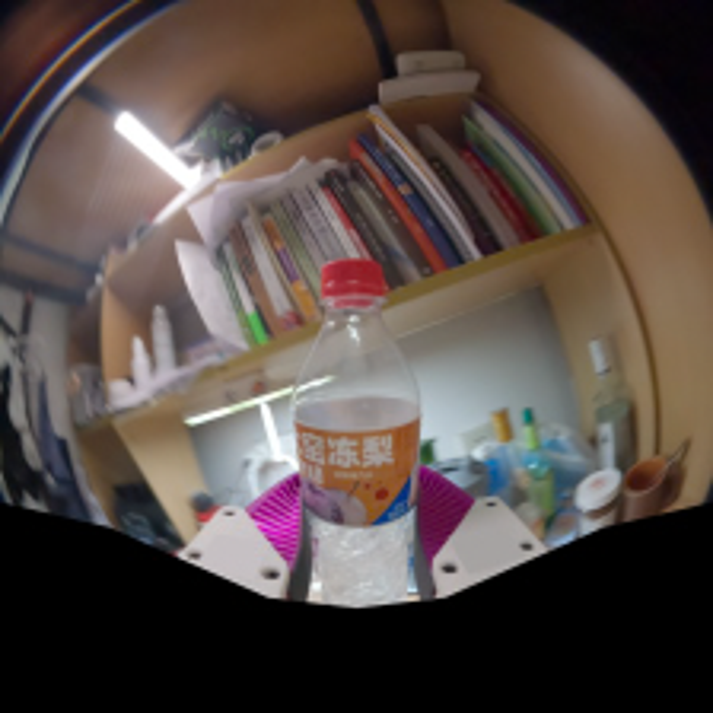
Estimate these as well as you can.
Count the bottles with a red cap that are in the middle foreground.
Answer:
There is one bottle with a red cap in the middle foreground.
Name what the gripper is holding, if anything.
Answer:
a clear plastic bottle with a red cap
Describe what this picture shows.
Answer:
A gripper with magenta fingers holds a clear bottle with an orange label and a red cap in front of a wooden shelf unit filled with books, with various bottles and other items below.
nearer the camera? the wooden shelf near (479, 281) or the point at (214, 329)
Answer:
wooden shelf near (479, 281)
